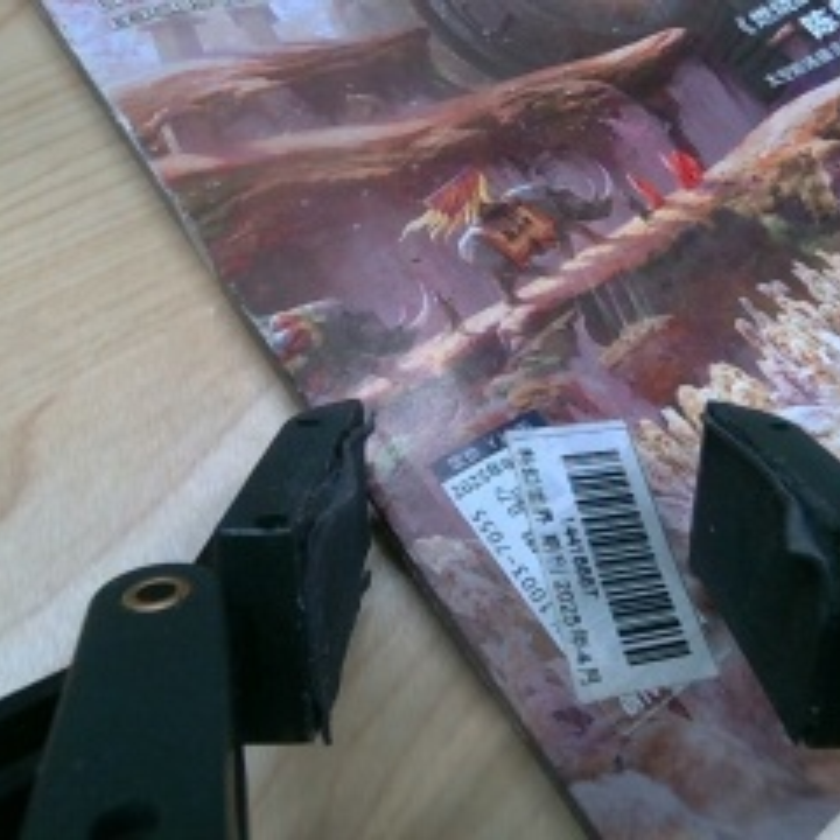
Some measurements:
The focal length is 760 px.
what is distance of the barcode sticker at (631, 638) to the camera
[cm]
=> 8.8 centimeters
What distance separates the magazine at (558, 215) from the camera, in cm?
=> 13.0 centimeters
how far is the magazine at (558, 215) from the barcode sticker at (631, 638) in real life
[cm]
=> 7.4 centimeters
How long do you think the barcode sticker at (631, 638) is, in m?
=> 0.033 meters
